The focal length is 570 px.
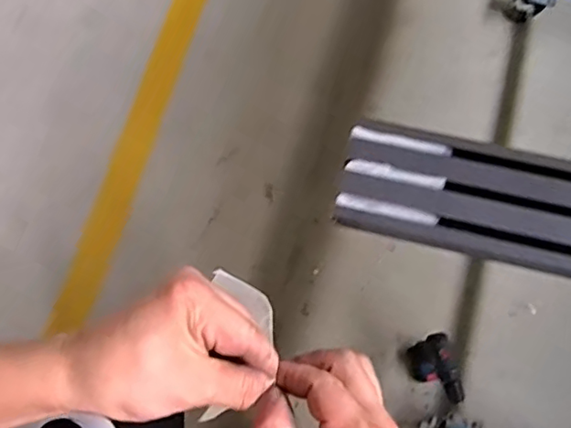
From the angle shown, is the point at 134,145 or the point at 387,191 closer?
the point at 387,191

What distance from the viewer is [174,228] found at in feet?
5.289

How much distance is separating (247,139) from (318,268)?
1.375 feet

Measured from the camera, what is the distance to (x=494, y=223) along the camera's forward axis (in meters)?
0.692

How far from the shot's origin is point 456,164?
70.7 cm

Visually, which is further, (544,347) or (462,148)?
(544,347)

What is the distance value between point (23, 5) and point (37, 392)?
1.937 metres

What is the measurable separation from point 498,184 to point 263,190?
3.169 ft

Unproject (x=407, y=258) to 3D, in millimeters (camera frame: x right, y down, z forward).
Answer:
(331, 121, 1549)

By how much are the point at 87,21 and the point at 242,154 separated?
800 millimetres

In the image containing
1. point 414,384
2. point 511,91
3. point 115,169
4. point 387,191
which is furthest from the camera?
point 511,91

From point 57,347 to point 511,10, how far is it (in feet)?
6.234

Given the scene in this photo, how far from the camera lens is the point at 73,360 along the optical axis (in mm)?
319

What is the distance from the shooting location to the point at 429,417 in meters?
1.379

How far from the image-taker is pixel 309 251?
5.138 ft

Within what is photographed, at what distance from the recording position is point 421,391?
1.426 meters

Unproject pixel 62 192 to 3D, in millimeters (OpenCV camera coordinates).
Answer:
(-608, -59, 1538)

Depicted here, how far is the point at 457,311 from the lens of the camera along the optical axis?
1551mm

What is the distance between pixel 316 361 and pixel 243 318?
2.50 inches

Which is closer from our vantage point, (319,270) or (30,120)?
(319,270)

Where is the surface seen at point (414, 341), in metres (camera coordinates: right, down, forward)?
(0.337, 0.335, 1.499)

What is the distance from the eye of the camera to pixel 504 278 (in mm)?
1522

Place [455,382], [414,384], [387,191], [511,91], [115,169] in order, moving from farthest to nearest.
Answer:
[511,91]
[115,169]
[414,384]
[455,382]
[387,191]
